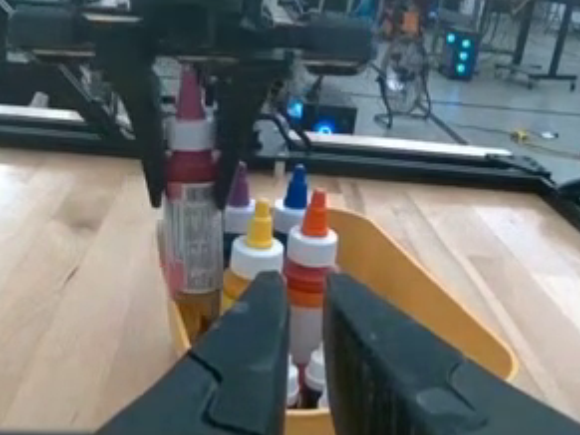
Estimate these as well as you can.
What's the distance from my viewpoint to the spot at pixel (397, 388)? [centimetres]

Approximately 7.2 cm.

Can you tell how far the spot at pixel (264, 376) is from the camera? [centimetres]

Approximately 7.1 cm.

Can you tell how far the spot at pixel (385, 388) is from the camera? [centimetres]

Approximately 7.6 cm.

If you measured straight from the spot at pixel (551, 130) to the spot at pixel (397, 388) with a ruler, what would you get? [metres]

Approximately 4.543 m.

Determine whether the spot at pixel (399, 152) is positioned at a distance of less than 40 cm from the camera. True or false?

False.

